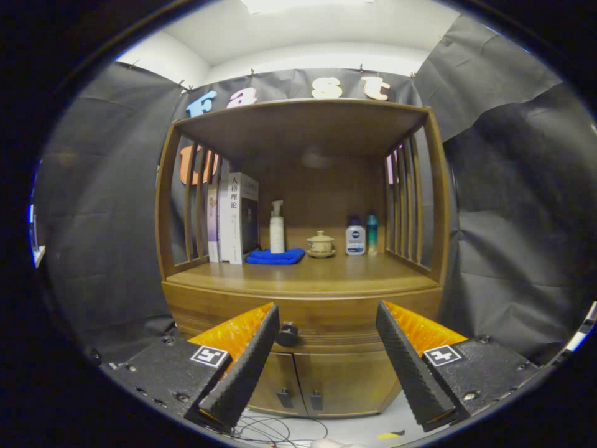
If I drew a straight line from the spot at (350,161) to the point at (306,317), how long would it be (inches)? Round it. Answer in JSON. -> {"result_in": 22}
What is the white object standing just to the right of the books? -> A white pump bottle
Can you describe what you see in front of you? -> I see a wooden cabinet with an open shelf holding books and several small items, with closed doors below. Dark sheeting hangs behind it, with colorful letters along the top. My two gripper jaws, with orange parts and black ridged surfaces, reach in from the bottom of the view.
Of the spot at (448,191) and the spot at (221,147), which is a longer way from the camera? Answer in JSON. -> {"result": "spot at (221,147)"}
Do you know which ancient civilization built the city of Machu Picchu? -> The Inca civilization built Machu Picchu.
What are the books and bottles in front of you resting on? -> A wooden cabinet shelf
